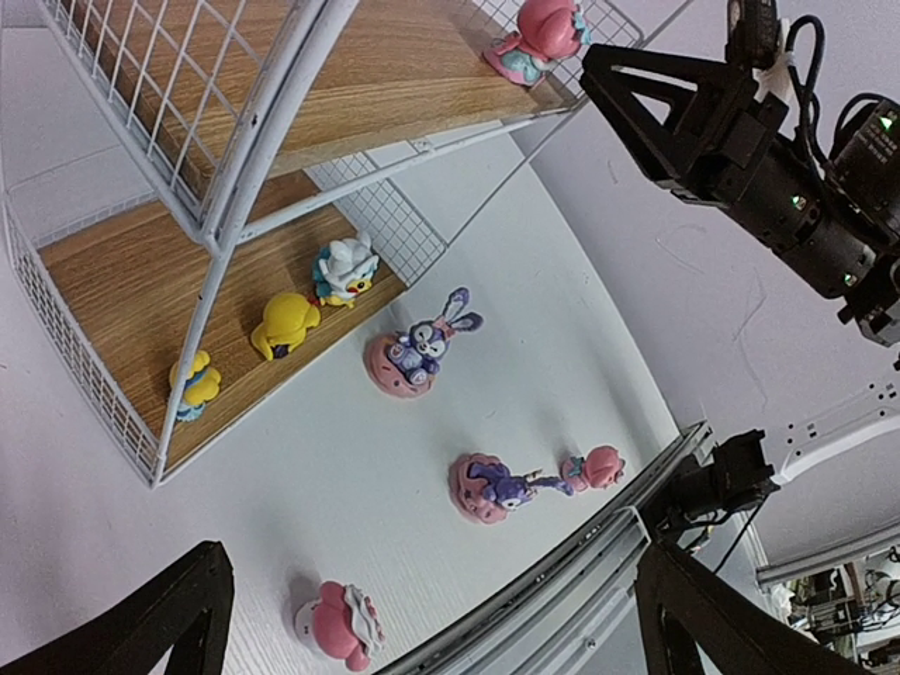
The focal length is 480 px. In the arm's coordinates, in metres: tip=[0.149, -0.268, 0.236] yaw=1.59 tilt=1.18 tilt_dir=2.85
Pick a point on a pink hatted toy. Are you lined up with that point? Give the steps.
Pink hatted toy: at (339, 626)
Where the gripper would land if lowered vertically: (211, 595)
Gap right in the picture ~ 0.066 m
Gap up in the picture ~ -0.009 m
Picture right, in the arm's axes = (cos(yaw), sin(yaw)) = (cos(1.59), sin(1.59)) = (-0.019, 1.000)
Picture up, in the arm's axes = (-sin(yaw), cos(yaw)) = (-1.000, -0.019)
Move = gap right * picture right + gap up * picture up = 0.066 * (-0.019, 1.000) + (-0.009) * (-1.000, -0.019) = (0.008, 0.066) m
Target = tip + move = (0.149, -0.268) + (0.008, 0.066) = (0.157, -0.202) m
Distance to move = sqrt(0.008**2 + 0.066**2) = 0.066 m
Lined up (within 0.02 m)? 0.066 >= 0.02, so no
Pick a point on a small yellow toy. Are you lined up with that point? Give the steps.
Small yellow toy: at (288, 315)
Where the gripper would land if lowered vertically: (211, 595)
Gap right in the picture ~ 0.002 m
Gap up in the picture ~ 0.180 m
Picture right, in the arm's axes = (cos(yaw), sin(yaw)) = (cos(1.59), sin(1.59)) = (-0.019, 1.000)
Picture up, in the arm's axes = (-sin(yaw), cos(yaw)) = (-1.000, -0.019)
Move = gap right * picture right + gap up * picture up = 0.002 * (-0.019, 1.000) + 0.180 * (-1.000, -0.019) = (-0.180, -0.001) m
Target = tip + move = (0.149, -0.268) + (-0.180, -0.001) = (-0.031, -0.269) m
Distance to move = sqrt((-0.180)**2 + (-0.001)**2) = 0.180 m
Lined up (within 0.02 m)? 0.180 >= 0.02, so no
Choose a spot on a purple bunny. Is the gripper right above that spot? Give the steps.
Purple bunny: at (419, 348)
Where the gripper would land if lowered vertically: (211, 595)
Gap right in the picture ~ 0.124 m
Gap up in the picture ~ 0.216 m
Picture right, in the arm's axes = (cos(yaw), sin(yaw)) = (cos(1.59), sin(1.59)) = (-0.019, 1.000)
Picture up, in the arm's axes = (-sin(yaw), cos(yaw)) = (-1.000, -0.019)
Move = gap right * picture right + gap up * picture up = 0.124 * (-0.019, 1.000) + 0.216 * (-1.000, -0.019) = (-0.218, 0.120) m
Target = tip + move = (0.149, -0.268) + (-0.218, 0.120) = (-0.069, -0.148) m
Distance to move = sqrt((-0.218)**2 + 0.120**2) = 0.249 m
Lined up (within 0.02 m)? 0.249 >= 0.02, so no
